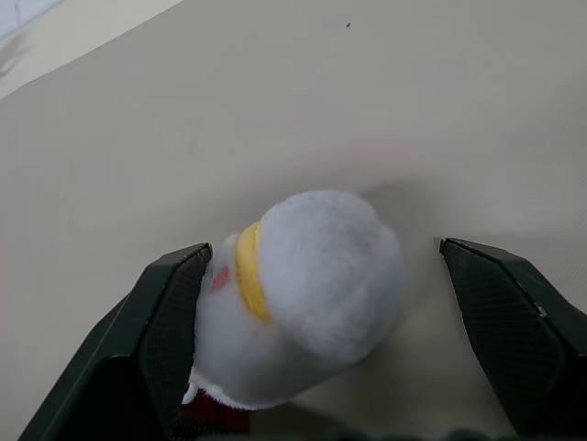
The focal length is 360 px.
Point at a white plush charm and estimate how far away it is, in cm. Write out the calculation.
Pixel: (303, 294)
Edges: (237, 234), (326, 379)
Apparent size = sqrt((326 - 237)^2 + (379 - 234)^2) = 170 px
Actual size: about 3.8 cm
Depth = focal length * actual size / apparent size = 360 * 3.8 / 170 = 8.0 cm
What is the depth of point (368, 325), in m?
0.07
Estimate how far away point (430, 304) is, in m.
0.09
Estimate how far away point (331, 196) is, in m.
0.09
